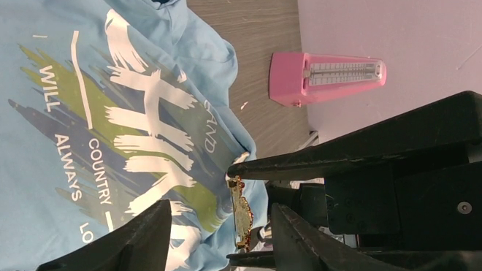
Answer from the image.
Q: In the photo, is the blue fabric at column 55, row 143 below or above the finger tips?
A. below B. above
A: B
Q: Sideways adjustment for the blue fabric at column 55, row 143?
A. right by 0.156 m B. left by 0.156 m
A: B
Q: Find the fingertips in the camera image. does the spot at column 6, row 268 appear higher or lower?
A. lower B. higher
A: A
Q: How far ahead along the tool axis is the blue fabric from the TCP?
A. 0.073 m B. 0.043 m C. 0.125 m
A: C
